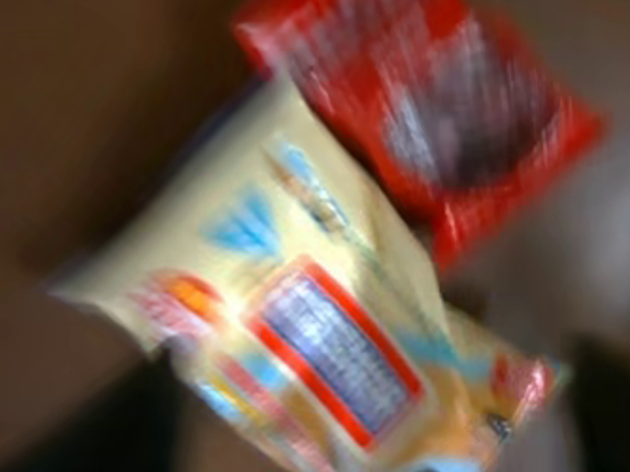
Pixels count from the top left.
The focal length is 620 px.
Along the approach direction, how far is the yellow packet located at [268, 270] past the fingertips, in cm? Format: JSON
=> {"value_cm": 15.2}
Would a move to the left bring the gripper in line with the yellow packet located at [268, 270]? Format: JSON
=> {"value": true}
